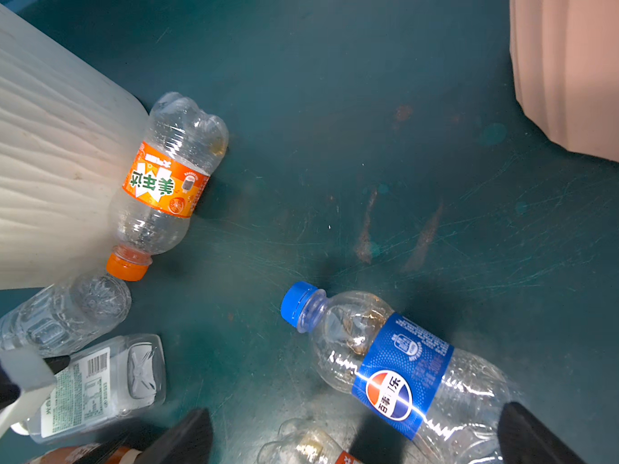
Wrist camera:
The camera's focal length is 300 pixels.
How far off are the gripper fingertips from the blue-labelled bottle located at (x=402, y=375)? 81 millimeters.
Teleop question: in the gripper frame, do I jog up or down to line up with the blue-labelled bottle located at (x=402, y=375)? Down.
